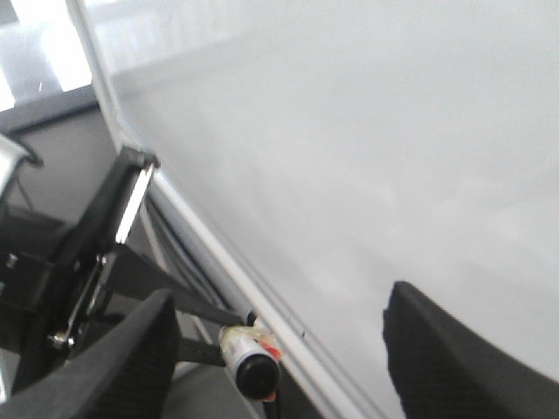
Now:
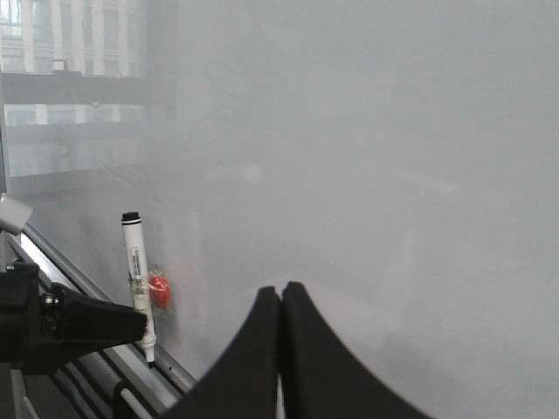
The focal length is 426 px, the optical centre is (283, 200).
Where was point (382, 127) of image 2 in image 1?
out of view
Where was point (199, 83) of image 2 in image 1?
out of view
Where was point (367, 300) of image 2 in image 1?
out of view
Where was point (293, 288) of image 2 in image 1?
on the gripper
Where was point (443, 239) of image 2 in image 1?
out of view
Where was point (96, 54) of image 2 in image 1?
out of view
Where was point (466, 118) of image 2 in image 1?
out of view
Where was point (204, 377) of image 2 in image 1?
on the gripper
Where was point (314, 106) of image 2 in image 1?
out of view
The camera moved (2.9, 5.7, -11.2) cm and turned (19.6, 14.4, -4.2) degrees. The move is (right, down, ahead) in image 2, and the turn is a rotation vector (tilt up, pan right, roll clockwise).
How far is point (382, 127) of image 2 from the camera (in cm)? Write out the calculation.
In image 1: out of view, so can't triangulate
Estimated depth ~ 21.5 cm
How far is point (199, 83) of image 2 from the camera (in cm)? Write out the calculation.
In image 1: out of view, so can't triangulate
Estimated depth ~ 31.5 cm
